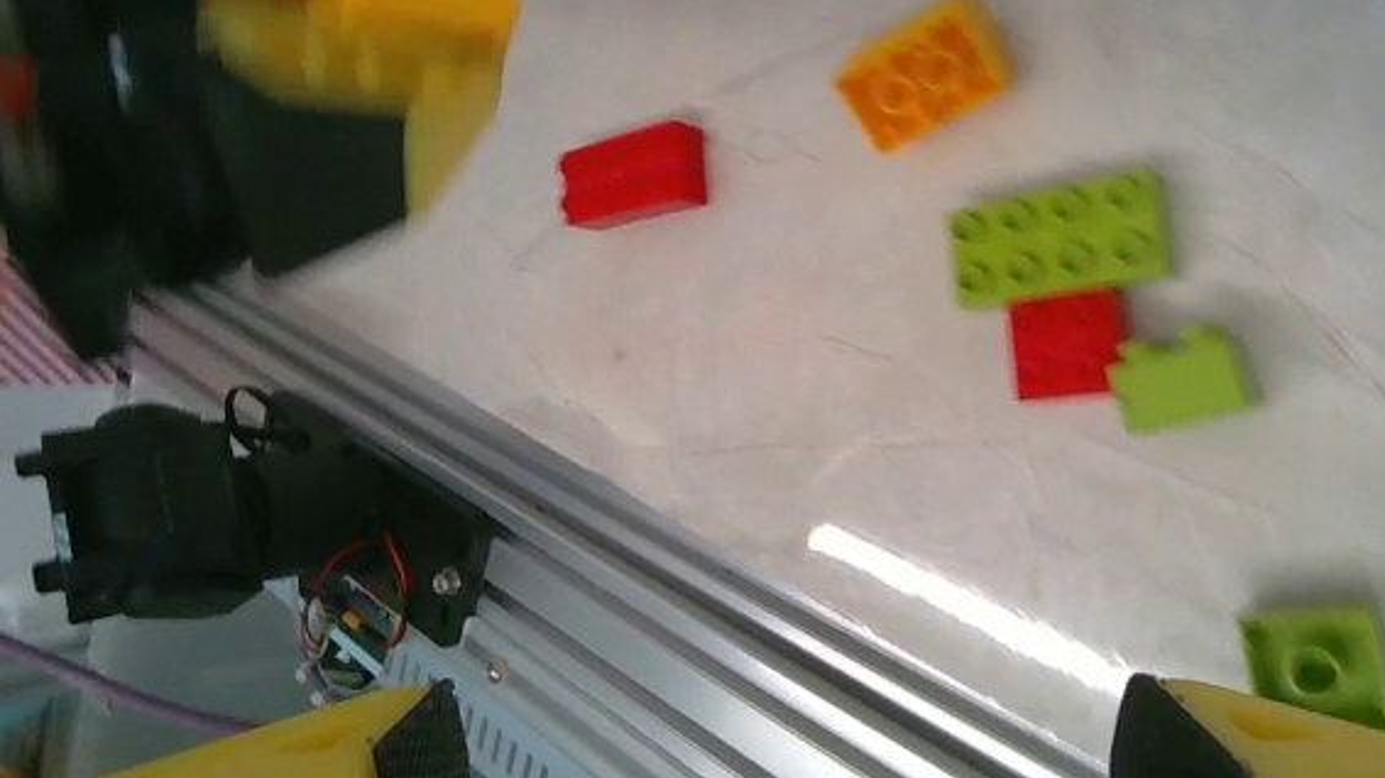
[request] To widen the gap between the red brick at pixel (x=632, y=172) and the long green brick at pixel (x=1058, y=238) by moving only the red brick at pixel (x=632, y=172), should it be shoved right or left in the image?
A: right
B: left
[reply] B
[request] To approach the long green brick at pixel (x=1058, y=238) from the side away from the red brick at pixel (x=632, y=172), do I come in from the left or right, in the camera view?
A: left
B: right
[reply] B
